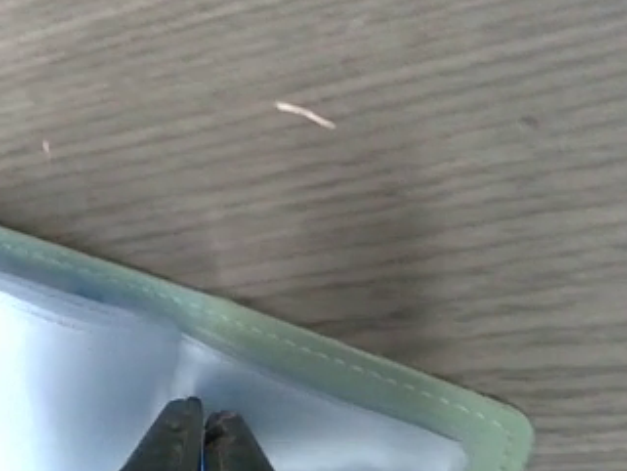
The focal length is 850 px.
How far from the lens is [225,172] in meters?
0.143

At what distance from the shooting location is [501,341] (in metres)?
0.137

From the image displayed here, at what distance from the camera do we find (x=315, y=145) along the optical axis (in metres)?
0.139

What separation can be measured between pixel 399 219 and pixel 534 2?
0.120 feet

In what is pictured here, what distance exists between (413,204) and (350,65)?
0.078ft

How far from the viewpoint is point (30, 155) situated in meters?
0.150

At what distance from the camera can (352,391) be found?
0.144 meters

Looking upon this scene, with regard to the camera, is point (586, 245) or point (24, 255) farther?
point (24, 255)

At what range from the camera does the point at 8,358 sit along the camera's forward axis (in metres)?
0.147

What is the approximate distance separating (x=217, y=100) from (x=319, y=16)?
21 mm

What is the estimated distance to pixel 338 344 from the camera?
14.3cm

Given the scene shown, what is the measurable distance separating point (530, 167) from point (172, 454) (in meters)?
0.068

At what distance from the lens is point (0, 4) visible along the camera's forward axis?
0.482 ft

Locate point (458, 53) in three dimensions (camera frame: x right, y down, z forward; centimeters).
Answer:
(2.1, -2.7, 13.3)

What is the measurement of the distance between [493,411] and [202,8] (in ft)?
0.264

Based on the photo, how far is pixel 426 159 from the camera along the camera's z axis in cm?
13.6

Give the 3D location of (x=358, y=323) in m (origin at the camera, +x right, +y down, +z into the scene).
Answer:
(0.007, 0.015, 0.142)

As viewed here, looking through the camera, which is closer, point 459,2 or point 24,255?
point 459,2

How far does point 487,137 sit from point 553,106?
1.0cm

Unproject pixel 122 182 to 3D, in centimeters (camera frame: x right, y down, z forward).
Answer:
(-3.4, -0.9, 14.7)
